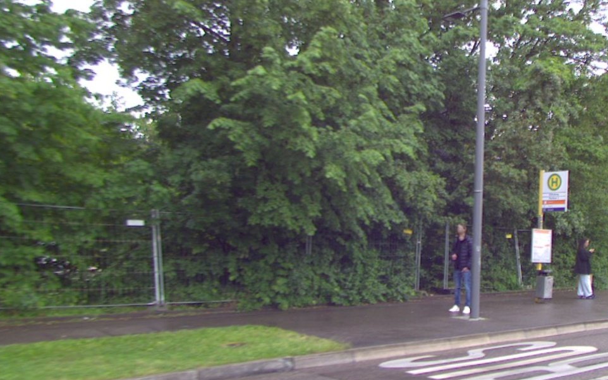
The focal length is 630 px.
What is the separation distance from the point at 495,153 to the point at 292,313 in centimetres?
872

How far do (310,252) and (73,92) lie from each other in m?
5.91

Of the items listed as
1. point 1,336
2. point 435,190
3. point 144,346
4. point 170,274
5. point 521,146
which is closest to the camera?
point 144,346

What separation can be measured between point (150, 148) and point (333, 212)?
4.17m

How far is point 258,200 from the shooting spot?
507 inches

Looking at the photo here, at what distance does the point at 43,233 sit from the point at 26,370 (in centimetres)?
478

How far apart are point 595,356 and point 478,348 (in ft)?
5.94

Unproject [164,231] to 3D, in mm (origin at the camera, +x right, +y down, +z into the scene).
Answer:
(-2834, 842, 13483)

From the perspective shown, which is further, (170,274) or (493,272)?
(493,272)

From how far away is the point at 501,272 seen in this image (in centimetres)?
1852

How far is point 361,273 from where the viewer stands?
50.4ft

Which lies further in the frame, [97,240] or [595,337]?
[97,240]

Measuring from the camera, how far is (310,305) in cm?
1422

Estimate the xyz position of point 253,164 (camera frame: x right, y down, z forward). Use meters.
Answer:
(-1.11, -0.56, 14.72)

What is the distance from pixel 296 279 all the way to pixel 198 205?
2.60 meters

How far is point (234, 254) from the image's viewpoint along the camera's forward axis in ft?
44.7

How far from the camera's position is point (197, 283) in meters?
13.6

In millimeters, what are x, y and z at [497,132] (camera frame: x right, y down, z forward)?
(5553, -1610, 17689)

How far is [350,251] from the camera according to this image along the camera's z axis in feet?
50.4

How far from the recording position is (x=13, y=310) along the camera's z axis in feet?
37.4

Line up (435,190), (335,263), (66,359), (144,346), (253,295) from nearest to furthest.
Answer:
(66,359), (144,346), (253,295), (335,263), (435,190)

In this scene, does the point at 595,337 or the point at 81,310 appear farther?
the point at 81,310

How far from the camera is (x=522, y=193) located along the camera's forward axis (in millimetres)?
18036
